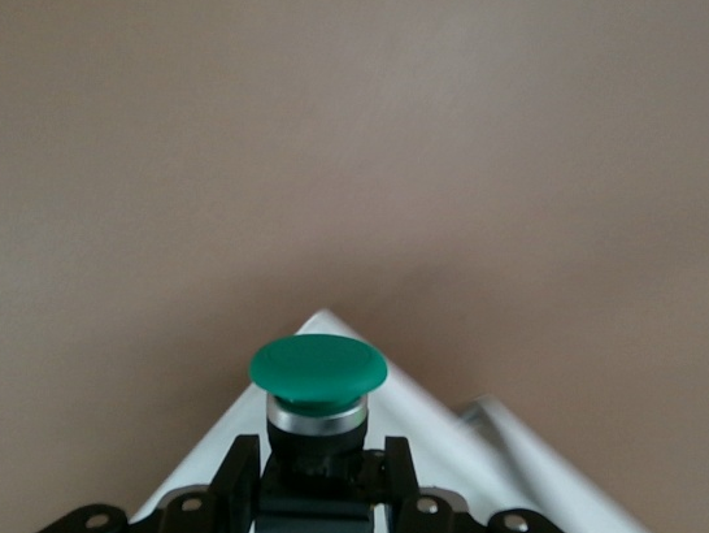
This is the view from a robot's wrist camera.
Operator: closest to cam between the spot at (691, 3) and the green button at (318, 367)?
Robot: the green button at (318, 367)
Operator: Estimate the real-world distance between the spot at (530, 274) and the green button at (318, 367).
Robot: 25.8 cm
Operator: From the viewpoint of this shot, is the spot at (466, 245) under 72 cm away? True or false?
Robot: true
